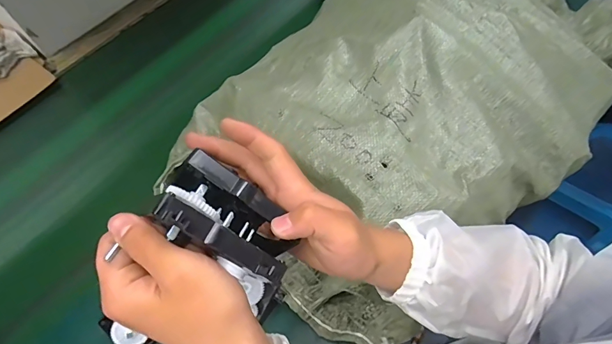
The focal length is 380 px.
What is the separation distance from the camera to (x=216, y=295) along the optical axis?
236mm

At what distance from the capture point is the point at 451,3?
0.531m

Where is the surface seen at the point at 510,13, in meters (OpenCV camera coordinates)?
(0.294, -0.227, 0.542)

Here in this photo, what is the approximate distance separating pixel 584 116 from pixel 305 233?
1.516 ft

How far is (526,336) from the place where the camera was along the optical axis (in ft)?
1.172

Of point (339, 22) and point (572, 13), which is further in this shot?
point (572, 13)

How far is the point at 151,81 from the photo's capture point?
2.280ft

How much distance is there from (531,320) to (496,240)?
8.1 cm

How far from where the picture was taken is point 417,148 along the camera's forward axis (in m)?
0.467

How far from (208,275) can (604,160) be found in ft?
4.061

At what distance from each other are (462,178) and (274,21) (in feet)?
1.509

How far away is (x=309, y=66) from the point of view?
0.516m

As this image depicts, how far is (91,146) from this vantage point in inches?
25.22

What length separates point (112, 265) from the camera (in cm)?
24.4

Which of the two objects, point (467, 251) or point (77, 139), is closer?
point (467, 251)

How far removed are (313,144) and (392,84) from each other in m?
0.138

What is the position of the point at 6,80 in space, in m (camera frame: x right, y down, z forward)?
(-0.537, -0.163, 0.677)

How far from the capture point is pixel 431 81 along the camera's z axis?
0.500 meters

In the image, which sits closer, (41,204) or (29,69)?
(41,204)

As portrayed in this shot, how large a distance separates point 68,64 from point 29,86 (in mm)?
78

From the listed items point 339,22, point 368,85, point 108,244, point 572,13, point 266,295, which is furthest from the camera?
point 572,13

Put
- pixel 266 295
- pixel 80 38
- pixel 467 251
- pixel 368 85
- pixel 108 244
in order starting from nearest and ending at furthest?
pixel 108 244 → pixel 467 251 → pixel 266 295 → pixel 368 85 → pixel 80 38

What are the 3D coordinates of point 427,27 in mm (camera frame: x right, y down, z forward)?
(162, -193, 503)
